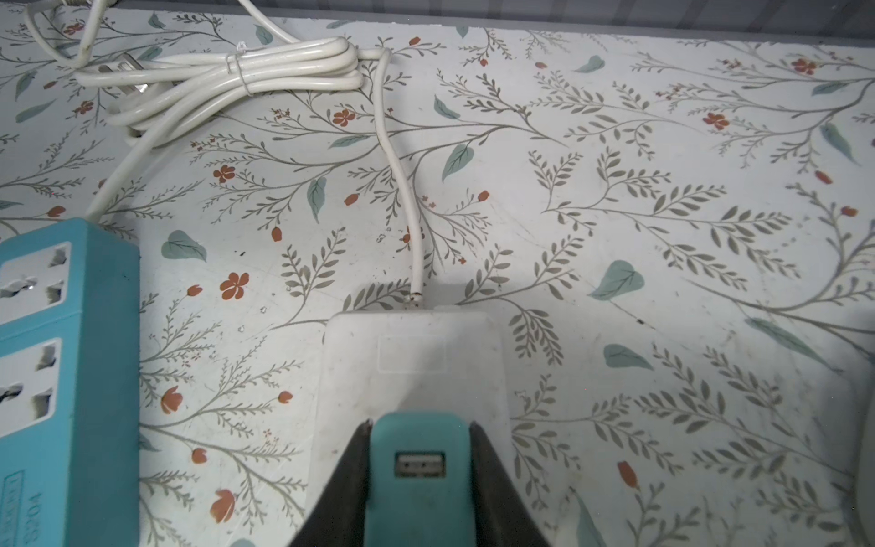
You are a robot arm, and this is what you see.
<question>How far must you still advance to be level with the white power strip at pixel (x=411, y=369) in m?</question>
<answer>0.035 m</answer>
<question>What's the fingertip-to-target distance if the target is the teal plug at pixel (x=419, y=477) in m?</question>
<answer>0.020 m</answer>
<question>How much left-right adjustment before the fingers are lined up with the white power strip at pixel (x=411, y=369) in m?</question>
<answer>0.003 m left</answer>
